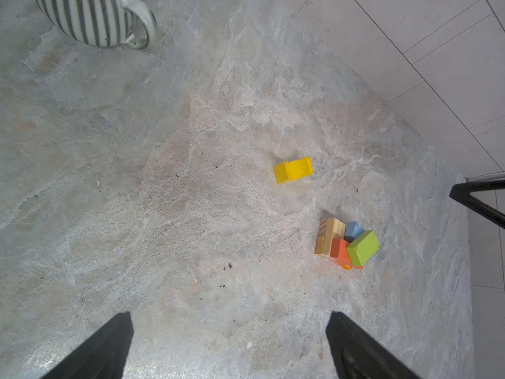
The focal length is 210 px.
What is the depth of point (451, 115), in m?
0.550
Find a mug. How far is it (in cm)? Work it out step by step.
Pixel: (98, 22)
Edge pixels: (54, 24), (156, 24)
Span in the image = 156 − 54 = 102 px
Actual span ≈ 10.3 cm
Depth = focal length × actual span ÷ span in the image = 210 × 10.3 ÷ 102 = 21.2 cm
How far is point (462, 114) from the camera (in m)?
0.542
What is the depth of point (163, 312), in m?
0.250
